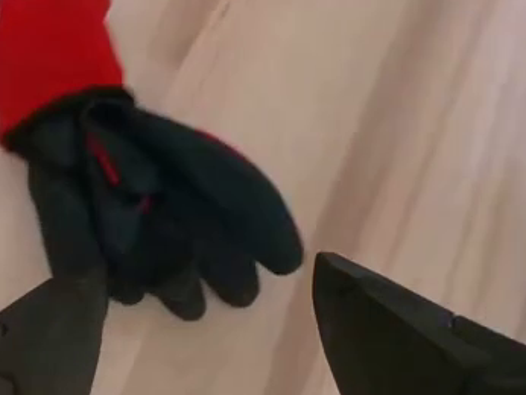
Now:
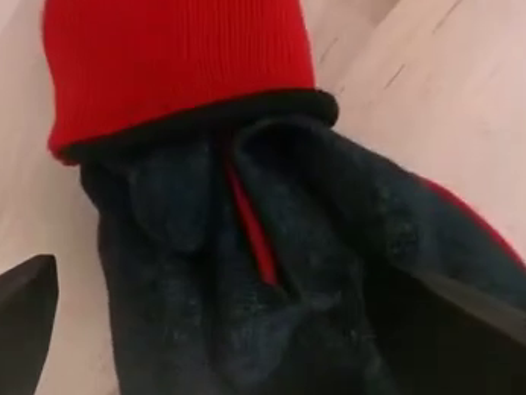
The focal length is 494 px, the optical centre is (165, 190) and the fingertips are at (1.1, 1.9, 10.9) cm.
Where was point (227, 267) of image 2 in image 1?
[94, 182]
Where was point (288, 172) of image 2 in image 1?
[118, 130]
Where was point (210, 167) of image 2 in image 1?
[73, 127]
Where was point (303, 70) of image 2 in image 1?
[112, 73]
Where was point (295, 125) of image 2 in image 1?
[111, 103]
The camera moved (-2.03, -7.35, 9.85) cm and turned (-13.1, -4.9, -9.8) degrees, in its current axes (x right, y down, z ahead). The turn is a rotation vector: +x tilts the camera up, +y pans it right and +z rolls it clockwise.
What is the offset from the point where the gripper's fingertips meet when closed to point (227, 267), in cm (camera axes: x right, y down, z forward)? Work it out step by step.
Match in image 1: (94, 182)
Lens distortion: small
Without the rotation = (94, 182) rotated by (13.1, 4.9, 9.8) degrees = (147, 59)
Shift in y = 59 - 267 = -208 px
Pixels from centre = 59 - 190 = -131 px
Depth = (focal length * move down - pixels from centre * move ahead) / shift = (494 * (-7.35) - (-131) * 9.85) / (-208) = (-3630.9 - (-1290.35)) / (-208) = -2340.55 / (-208) = 11.3 cm
Right of the camera = (x - centre x) * depth / focal length = (227 - 165) * 11.3 / 494 = 1.4 cm
Down from the camera = (y - centre y) * depth / focal length = (267 - 190) * 11.3 / 494 = 1.8 cm
Offset = (right, down, depth) - fingertips = (1.4, 1.8, 11.3) - (1.1, 1.9, 10.9) = (0.3, -0.1, 0.4) cm
Between the fingers? yes
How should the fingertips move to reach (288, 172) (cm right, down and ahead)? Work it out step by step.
Match in image 1: (118, 130)
Lens distortion: small
Without the rotation = (118, 130) rotated by (13.1, 4.9, 9.8) degrees = (180, 7)
Shift in y = 7 - 172 = -165 px
Pixels from centre = 7 - 190 = -183 px
Depth = (focal length * move down - pixels from centre * move ahead) / shift = (494 * (-7.35) - (-183) * 9.85) / (-165) = (-3630.9 - (-1802.55)) / (-165) = -1828.35 / (-165) = 11.1 cm
Right of the camera = (x - centre x) * depth / focal length = (288 - 165) * 11.1 / 494 = 2.8 cm
Down from the camera = (y - centre y) * depth / focal length = (172 - 190) * 11.1 / 494 = -0.4 cm
Offset = (right, down, depth) - fingertips = (2.8, -0.4, 11.1) - (1.1, 1.9, 10.9) = (1.7, -2.3, 0.2) cm
Between the fingers? no
